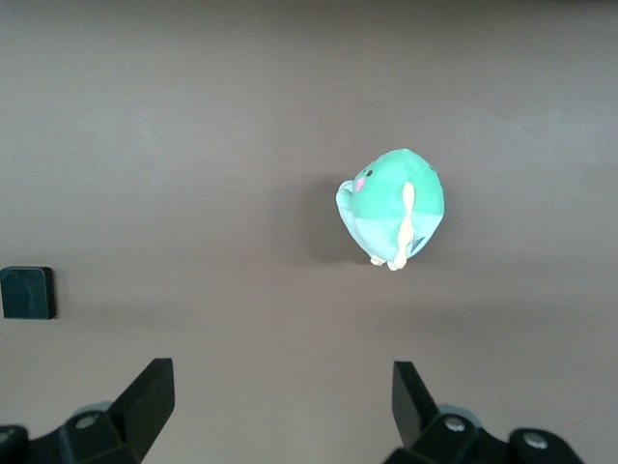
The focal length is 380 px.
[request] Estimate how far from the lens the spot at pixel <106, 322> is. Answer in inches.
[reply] Estimated at 23.8 in.
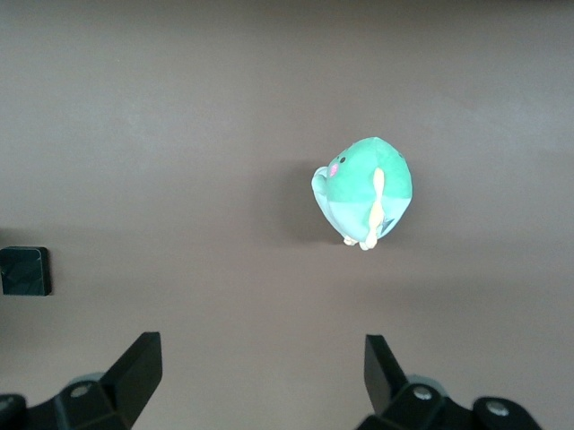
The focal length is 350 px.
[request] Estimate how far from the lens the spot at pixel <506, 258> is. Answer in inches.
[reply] Estimated at 22.7 in.
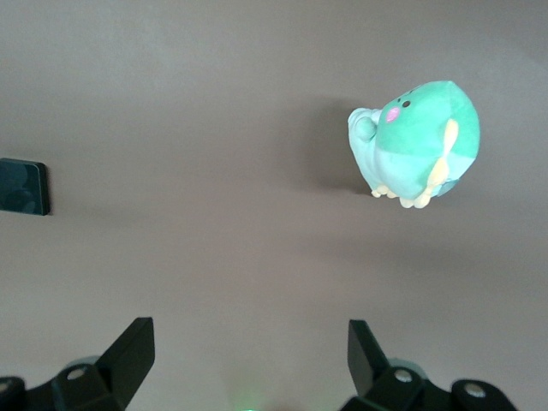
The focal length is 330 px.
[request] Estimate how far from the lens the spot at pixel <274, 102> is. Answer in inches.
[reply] Estimated at 19.0 in.
